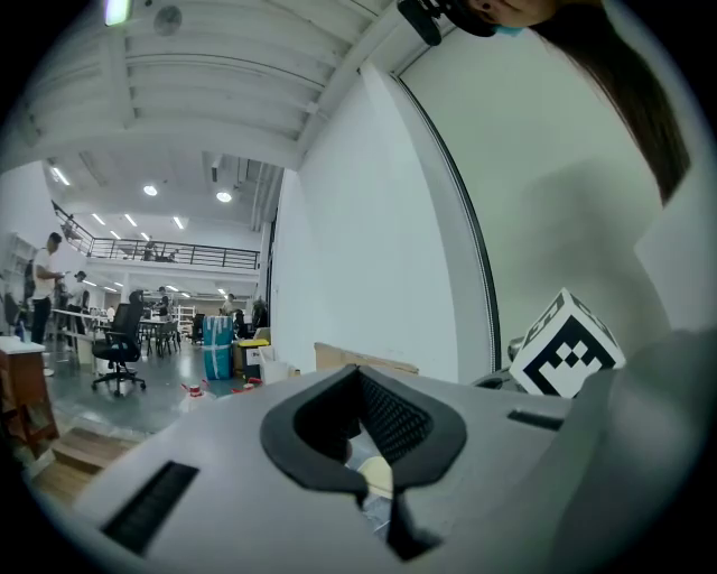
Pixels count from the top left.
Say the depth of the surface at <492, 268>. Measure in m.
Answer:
0.405
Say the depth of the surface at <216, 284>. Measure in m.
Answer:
5.193
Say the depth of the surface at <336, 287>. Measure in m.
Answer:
0.687
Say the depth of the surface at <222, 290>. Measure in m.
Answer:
5.357
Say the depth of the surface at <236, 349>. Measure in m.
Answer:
2.097
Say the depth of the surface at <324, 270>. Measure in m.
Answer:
0.799
